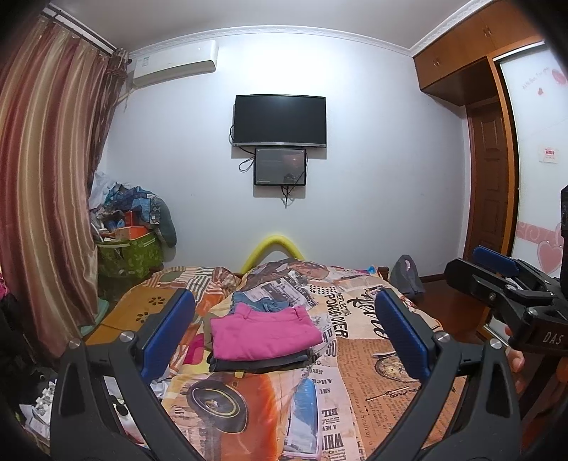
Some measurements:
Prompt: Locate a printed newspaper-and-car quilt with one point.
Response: [355, 355]

